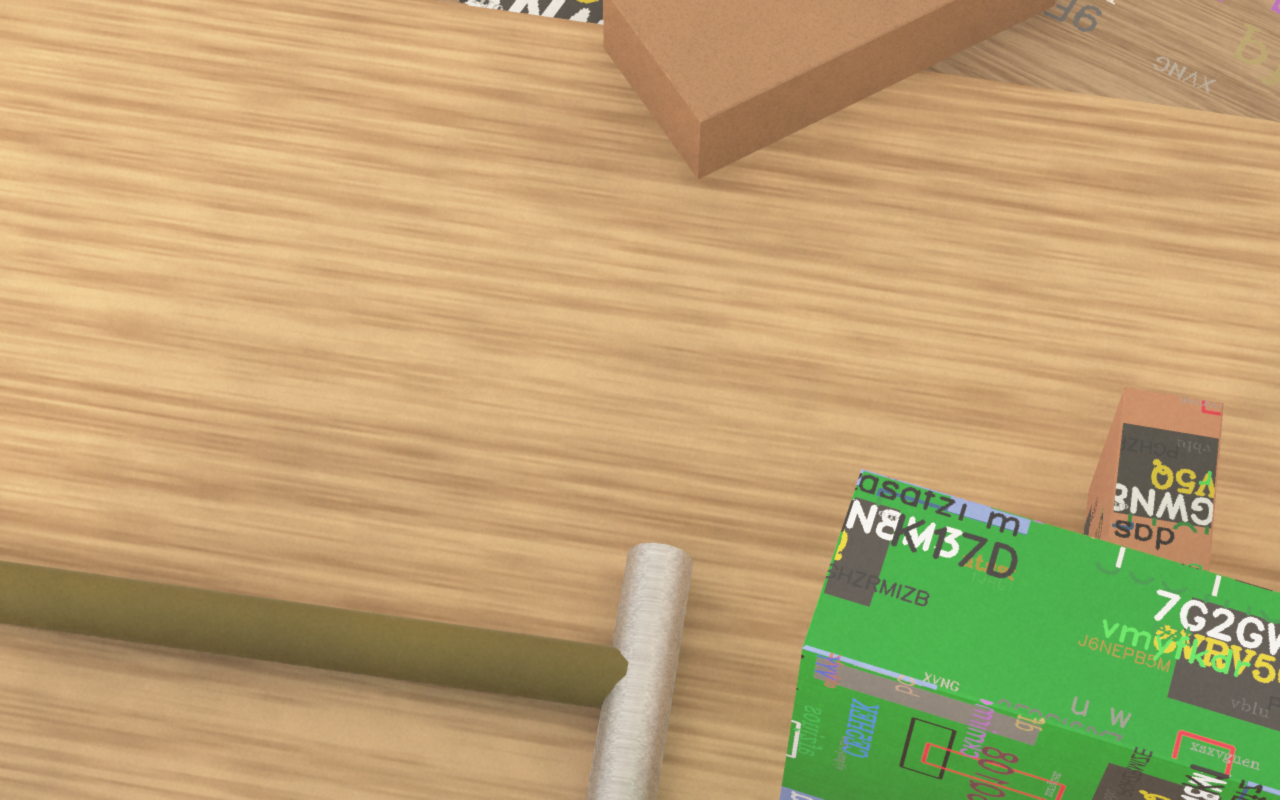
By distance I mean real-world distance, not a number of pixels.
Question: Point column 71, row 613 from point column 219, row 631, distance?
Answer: Roughly 0.060 m

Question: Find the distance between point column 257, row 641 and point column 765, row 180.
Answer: Roughly 0.314 m

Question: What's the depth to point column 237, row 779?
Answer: Roughly 0.989 m

